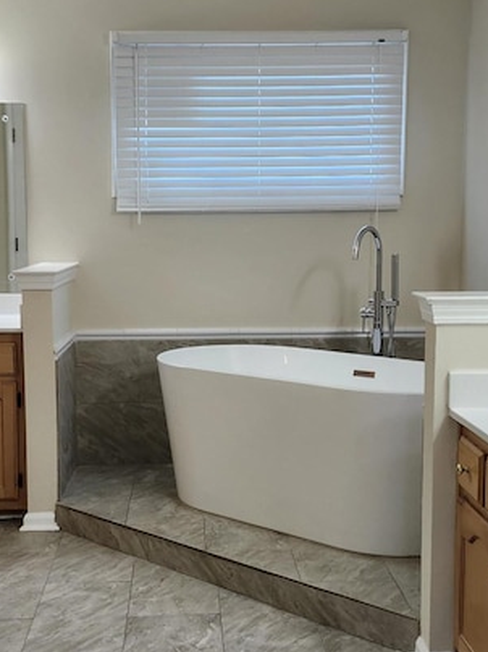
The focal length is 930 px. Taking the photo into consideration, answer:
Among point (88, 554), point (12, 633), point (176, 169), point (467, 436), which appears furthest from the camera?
point (176, 169)

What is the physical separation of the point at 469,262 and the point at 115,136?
185cm

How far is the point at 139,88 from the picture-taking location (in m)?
4.59

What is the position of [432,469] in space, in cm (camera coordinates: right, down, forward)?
(56, 43, 280)

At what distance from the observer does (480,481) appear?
2.53 metres

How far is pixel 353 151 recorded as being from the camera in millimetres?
4659

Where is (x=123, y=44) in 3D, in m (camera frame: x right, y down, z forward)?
(-0.59, -1.37, 4.56)

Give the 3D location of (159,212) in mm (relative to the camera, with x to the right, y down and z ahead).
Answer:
(-423, -561, 4646)

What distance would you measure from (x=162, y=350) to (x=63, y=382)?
0.57 meters

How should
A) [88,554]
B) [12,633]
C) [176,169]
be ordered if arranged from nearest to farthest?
[12,633]
[88,554]
[176,169]

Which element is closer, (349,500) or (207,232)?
(349,500)

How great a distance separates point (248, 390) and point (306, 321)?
41.2 inches

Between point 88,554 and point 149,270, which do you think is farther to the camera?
point 149,270

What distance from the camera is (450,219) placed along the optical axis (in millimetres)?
4735

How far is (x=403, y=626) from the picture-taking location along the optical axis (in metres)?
3.01

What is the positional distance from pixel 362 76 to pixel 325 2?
399mm

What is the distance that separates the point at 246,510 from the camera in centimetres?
389

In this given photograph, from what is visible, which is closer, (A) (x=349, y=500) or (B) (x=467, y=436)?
(B) (x=467, y=436)

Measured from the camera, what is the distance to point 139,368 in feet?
15.3

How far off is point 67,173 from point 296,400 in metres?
1.80

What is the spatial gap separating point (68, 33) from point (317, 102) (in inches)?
49.6

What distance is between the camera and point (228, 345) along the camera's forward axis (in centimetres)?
462

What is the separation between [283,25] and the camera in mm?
4599
